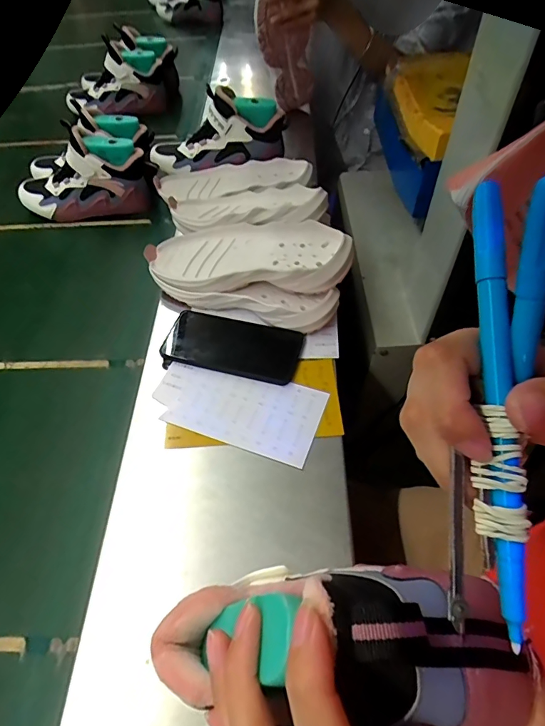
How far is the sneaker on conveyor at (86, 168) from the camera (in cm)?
72.0
